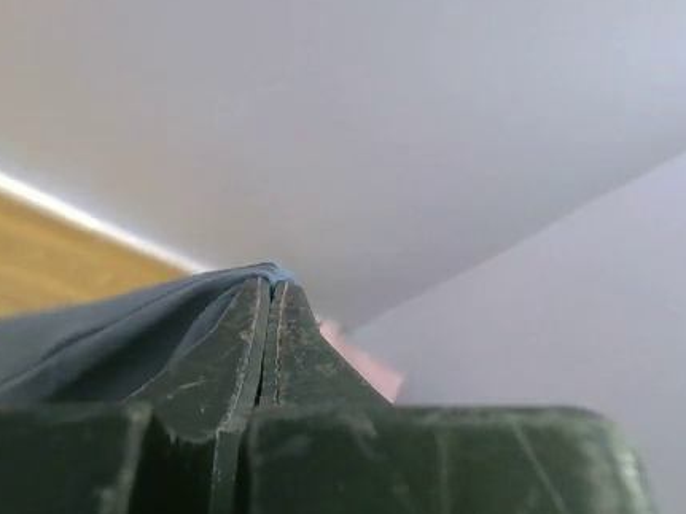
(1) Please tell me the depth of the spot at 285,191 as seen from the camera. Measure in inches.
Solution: 32.9 in
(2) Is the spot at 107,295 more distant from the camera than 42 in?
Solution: no
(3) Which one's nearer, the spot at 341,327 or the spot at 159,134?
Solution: the spot at 159,134
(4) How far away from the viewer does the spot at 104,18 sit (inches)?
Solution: 22.5 in
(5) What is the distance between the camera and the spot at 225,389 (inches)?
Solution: 3.3 in
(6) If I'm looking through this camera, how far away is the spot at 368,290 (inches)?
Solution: 43.0 in
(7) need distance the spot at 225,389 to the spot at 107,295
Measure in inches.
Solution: 29.3 in
